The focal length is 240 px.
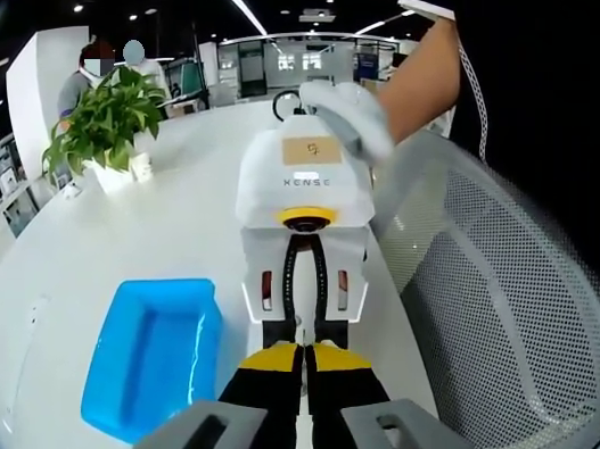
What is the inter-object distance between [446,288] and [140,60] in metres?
2.213

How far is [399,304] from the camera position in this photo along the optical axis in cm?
24.0

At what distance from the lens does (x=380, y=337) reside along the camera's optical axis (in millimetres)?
211

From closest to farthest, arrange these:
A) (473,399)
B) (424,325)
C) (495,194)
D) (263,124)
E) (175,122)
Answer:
(473,399), (495,194), (424,325), (263,124), (175,122)

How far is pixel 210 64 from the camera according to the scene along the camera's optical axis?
431.6cm

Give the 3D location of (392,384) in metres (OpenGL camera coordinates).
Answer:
(0.083, -0.144, -0.169)

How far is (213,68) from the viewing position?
4404mm

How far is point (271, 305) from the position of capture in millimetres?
150

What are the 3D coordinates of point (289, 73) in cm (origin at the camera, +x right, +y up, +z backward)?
(-23.8, 345.3, -469.1)

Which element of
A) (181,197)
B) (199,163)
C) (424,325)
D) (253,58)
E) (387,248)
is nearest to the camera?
(424,325)

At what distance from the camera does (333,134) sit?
0.340ft

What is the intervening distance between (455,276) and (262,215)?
0.226 metres

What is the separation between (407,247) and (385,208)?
7.4 centimetres

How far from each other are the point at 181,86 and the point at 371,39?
474.4cm

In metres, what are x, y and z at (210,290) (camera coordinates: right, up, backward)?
(-0.084, -0.061, -0.208)

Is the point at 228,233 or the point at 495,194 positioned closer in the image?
the point at 495,194

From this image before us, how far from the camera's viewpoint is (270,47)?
428.4cm

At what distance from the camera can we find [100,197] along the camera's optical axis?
52.1 cm

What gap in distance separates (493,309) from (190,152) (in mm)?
822

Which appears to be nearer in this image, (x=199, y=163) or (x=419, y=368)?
(x=419, y=368)

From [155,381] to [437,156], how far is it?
0.418m

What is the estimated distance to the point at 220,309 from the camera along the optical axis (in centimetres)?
24.6

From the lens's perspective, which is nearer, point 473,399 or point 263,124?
point 473,399
